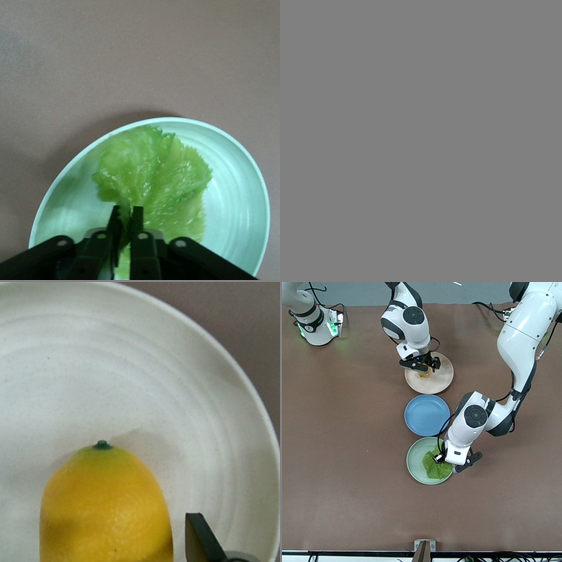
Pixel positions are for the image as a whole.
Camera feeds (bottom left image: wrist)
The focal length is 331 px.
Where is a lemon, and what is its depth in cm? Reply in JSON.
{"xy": [105, 526], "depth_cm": 12.5}
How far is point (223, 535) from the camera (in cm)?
17.4
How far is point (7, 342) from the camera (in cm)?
16.1
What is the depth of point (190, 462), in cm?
16.8
